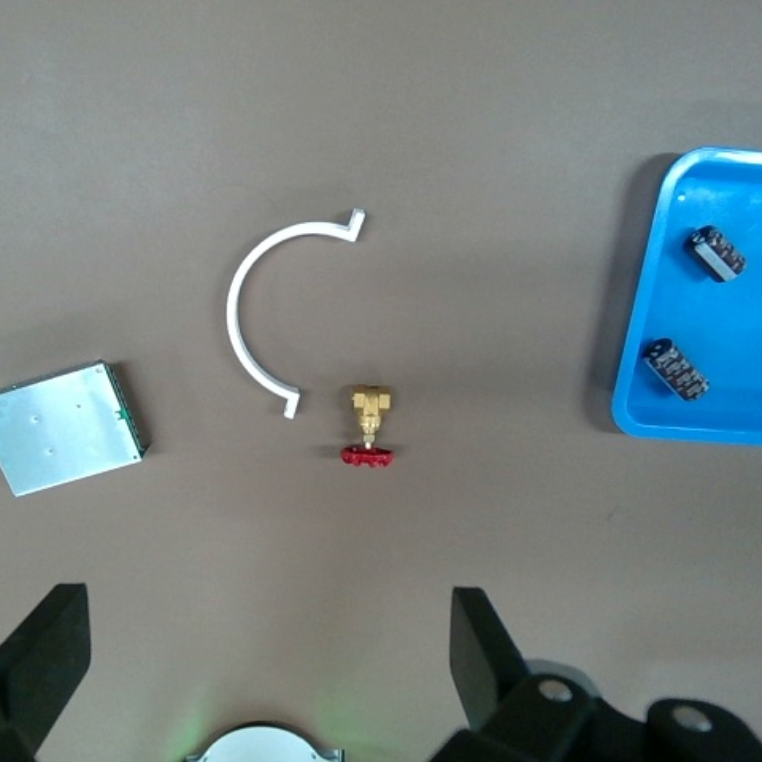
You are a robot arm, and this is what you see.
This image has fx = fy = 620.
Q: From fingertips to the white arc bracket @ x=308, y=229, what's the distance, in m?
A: 0.420 m.
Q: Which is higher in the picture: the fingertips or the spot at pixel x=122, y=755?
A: The fingertips.
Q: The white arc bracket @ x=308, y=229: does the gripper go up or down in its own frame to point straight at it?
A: Up.
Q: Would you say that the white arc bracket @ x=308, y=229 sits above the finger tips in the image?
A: Yes.
